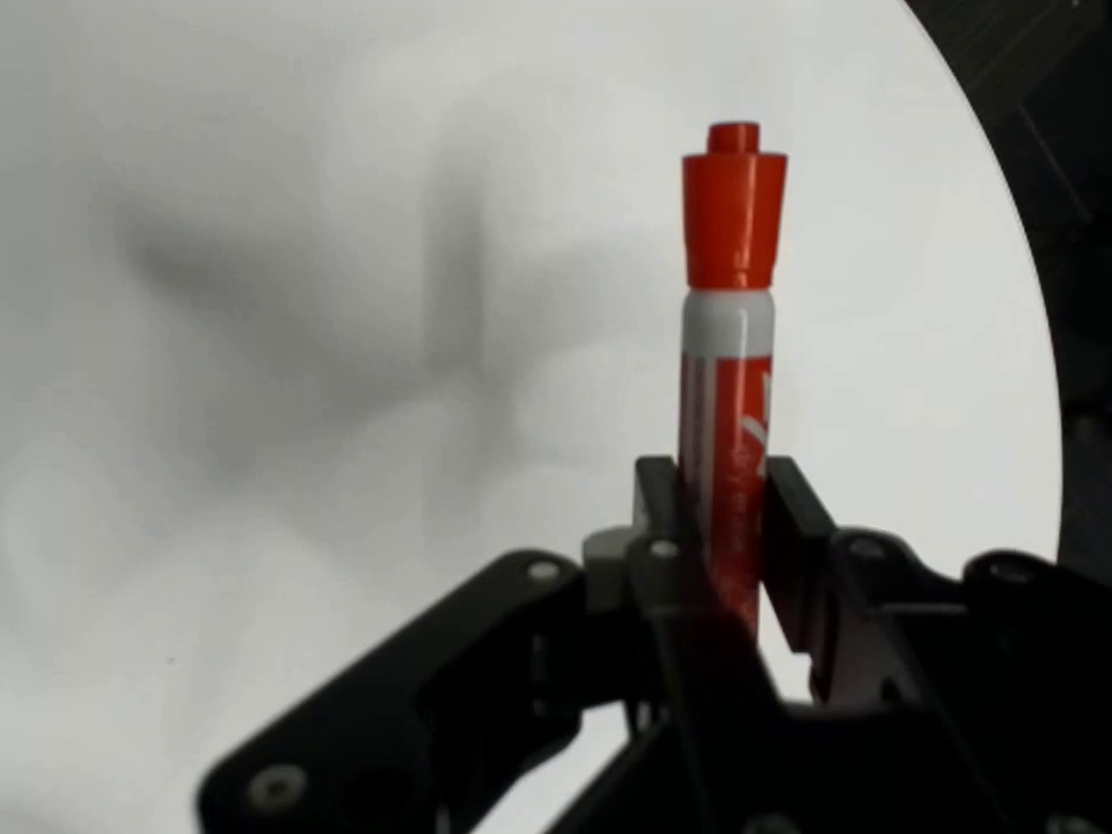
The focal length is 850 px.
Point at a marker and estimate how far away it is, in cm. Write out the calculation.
Pixel: (729, 322)
Opposite edges: (681, 374), (770, 379)
Size in the image = sqrt((770 - 681)^2 + (379 - 374)^2) = 89 px
Actual size: about 1.6 cm
Distance from the camera = focal length * actual size / size in the image = 850 * 1.6 / 89 = 15.3 cm
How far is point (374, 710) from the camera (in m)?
0.09
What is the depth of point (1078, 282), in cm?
132.1
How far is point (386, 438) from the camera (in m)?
0.27
